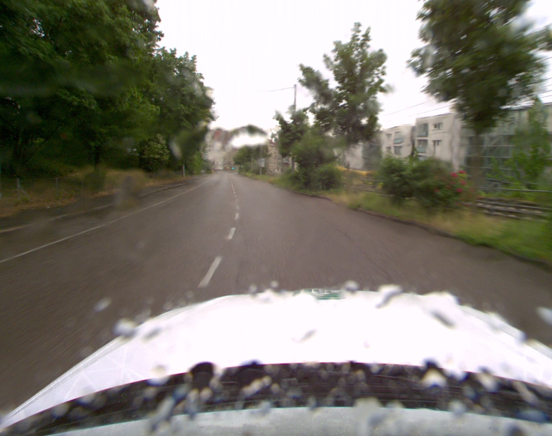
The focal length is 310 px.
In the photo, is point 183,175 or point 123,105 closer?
point 123,105

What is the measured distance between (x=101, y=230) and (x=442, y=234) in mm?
9126

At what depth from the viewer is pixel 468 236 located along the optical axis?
19.3 feet

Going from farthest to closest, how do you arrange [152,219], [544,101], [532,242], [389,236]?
[544,101] > [152,219] > [389,236] > [532,242]

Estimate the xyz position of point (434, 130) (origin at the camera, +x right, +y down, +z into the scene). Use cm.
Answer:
(2565, -1375, 4642)

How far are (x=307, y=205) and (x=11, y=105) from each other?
42.9 ft

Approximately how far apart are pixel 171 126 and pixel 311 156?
17.6 meters

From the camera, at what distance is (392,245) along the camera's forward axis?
20.7 feet

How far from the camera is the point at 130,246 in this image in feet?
24.6

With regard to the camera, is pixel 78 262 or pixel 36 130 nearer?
pixel 78 262

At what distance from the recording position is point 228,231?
8.62m

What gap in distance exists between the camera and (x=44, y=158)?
24.2m

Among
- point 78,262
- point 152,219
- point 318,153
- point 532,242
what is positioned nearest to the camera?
point 532,242

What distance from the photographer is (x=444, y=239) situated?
6.47 meters

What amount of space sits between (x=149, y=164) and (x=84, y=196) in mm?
13847

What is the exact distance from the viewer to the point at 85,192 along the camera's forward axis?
1858cm

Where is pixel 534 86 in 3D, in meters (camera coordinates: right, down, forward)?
(5.25, -2.59, 5.47)

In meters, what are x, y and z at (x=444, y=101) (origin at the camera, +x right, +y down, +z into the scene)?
(3.79, -2.55, 6.38)

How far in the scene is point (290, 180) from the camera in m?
28.2

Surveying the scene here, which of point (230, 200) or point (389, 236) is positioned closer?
point (389, 236)

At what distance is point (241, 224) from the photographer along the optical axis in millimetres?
9557

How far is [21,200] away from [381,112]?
1483cm

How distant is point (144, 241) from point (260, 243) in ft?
9.41
